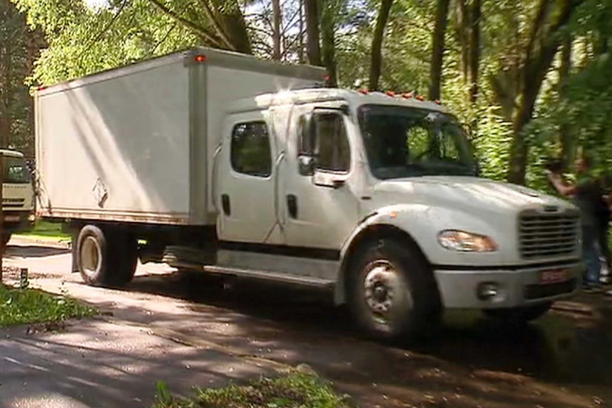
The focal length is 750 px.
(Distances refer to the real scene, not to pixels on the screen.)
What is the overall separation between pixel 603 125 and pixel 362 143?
98.7 inches

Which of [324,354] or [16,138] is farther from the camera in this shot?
[16,138]

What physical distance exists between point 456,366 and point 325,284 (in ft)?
6.37

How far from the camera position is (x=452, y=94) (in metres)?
17.3

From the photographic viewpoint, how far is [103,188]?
11.3m

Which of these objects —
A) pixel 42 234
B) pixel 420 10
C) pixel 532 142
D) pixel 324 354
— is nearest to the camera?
pixel 324 354

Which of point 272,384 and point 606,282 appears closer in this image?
point 272,384

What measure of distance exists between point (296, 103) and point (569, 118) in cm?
307

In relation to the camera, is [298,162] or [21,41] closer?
[298,162]

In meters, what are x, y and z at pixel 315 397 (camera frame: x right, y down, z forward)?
(0.07, 1.39, 5.37)

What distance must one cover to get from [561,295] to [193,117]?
4.98 meters

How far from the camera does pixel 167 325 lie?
8.66 meters

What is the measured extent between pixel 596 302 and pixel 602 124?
313 cm

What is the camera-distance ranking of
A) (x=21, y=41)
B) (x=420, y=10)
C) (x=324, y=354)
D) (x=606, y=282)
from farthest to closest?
(x=21, y=41)
(x=420, y=10)
(x=606, y=282)
(x=324, y=354)

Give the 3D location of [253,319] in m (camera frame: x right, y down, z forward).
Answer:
(-0.64, 1.41, 9.12)

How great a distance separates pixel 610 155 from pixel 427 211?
6.93 feet

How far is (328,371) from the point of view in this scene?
6566 millimetres

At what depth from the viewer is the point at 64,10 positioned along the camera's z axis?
18.1 metres

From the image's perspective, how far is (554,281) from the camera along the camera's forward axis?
291 inches

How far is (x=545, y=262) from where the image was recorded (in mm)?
7328

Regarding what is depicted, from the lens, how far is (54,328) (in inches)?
325

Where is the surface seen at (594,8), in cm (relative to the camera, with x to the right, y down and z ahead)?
(316, -215, 820)

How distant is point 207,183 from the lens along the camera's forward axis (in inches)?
385
